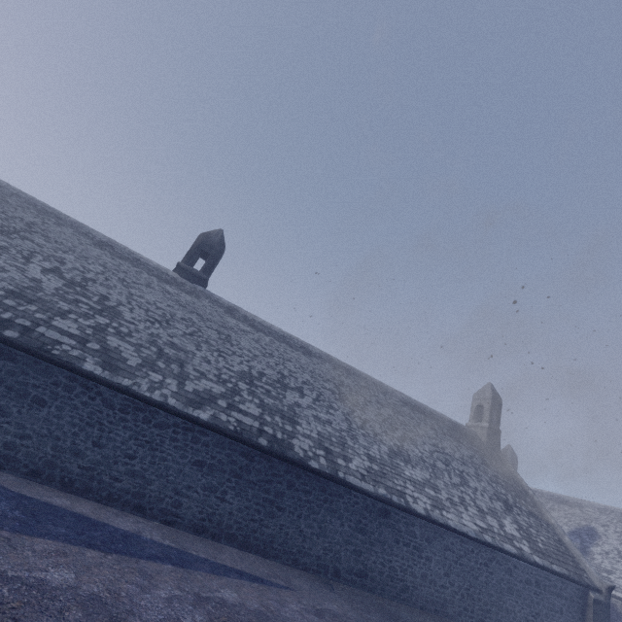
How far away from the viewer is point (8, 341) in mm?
8477

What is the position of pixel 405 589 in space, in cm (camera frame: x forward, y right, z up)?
(1109, 338, -993)

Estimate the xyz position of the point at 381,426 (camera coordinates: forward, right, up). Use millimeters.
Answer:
(15695, 3556, -5812)

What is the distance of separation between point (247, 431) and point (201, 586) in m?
4.30

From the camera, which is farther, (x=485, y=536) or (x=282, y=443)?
(x=485, y=536)

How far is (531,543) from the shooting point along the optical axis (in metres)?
14.4

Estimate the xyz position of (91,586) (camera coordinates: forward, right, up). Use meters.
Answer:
(5.11, -3.60, -4.53)

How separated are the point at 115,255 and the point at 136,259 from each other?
99cm

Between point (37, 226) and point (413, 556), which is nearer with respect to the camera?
point (413, 556)

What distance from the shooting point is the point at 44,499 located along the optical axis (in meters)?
7.39

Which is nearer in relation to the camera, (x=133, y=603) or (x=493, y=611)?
(x=133, y=603)

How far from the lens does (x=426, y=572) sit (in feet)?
37.9

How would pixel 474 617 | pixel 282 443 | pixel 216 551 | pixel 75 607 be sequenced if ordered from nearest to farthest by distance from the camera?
pixel 75 607
pixel 216 551
pixel 282 443
pixel 474 617

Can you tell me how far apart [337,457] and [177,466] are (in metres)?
5.74

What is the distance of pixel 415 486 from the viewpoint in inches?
517

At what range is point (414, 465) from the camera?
1444 cm

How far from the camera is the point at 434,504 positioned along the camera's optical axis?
42.1 ft

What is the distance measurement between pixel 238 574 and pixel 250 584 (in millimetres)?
420

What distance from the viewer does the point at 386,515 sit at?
37.8 feet

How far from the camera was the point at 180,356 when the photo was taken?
11.9m

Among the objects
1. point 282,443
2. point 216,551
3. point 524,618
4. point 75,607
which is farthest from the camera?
point 524,618

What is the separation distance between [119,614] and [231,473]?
5.21 m

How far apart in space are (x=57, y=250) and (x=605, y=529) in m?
41.3
